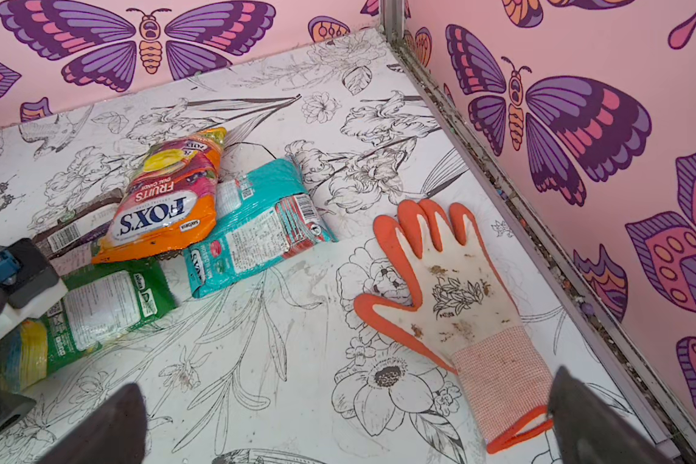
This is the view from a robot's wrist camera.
For someone opposite the camera, to bring the teal packet @ column 270, row 224 closer to the orange glove, should I say move it to your left or right?
A: right
B: left
B

If the wrist camera were aimed at the orange glove, which way should it pan to aim at the teal packet @ column 270, row 224, left or right?
A: right
B: left
B

